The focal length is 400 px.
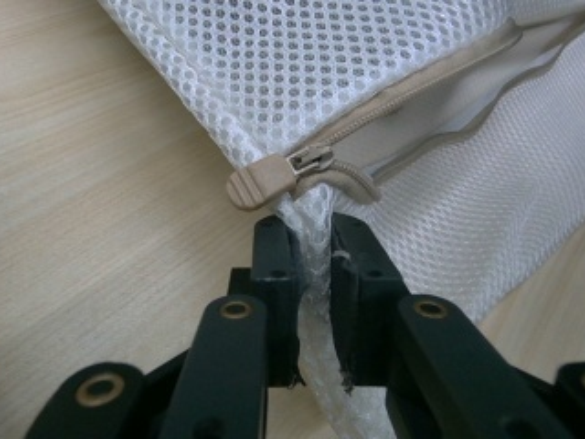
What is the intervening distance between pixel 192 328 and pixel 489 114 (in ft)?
0.584

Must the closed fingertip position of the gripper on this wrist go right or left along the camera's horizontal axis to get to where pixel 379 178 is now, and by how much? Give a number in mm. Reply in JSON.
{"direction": "right", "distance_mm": 31}

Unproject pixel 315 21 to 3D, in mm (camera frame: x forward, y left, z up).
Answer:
(121, -7, 61)

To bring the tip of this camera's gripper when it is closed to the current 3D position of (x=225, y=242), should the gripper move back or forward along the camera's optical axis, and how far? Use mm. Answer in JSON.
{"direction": "forward", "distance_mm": 33}

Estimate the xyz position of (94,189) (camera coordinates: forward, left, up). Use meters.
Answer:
(0.142, 0.073, 0.011)

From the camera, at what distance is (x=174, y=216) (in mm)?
146

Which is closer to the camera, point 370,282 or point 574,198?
point 370,282

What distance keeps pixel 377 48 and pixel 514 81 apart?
0.457 ft

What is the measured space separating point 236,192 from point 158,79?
11.0cm

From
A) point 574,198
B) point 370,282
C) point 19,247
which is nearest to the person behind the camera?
point 370,282

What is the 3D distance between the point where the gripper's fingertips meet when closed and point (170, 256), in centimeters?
5.4

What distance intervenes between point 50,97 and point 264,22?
0.315ft

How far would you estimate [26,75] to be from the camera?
6.15 inches

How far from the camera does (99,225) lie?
5.34 inches

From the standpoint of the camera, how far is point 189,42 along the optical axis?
0.371 ft

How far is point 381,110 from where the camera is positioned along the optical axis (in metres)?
0.109

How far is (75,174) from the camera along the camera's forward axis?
0.142 metres

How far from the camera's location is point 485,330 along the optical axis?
159 mm

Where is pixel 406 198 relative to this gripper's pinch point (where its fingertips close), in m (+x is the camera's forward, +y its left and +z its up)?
(0.054, -0.043, 0.016)

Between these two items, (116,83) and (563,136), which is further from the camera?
(563,136)

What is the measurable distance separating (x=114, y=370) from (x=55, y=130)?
0.411 feet

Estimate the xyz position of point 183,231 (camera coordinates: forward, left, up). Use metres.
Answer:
(0.144, 0.040, -0.004)

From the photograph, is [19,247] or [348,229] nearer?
[348,229]

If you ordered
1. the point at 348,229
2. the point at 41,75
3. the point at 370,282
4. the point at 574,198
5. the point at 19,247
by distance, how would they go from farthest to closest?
1. the point at 574,198
2. the point at 41,75
3. the point at 19,247
4. the point at 348,229
5. the point at 370,282

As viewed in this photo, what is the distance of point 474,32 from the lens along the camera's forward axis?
13.3cm

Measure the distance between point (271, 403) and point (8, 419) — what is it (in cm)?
7.3

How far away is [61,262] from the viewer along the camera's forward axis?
126 millimetres
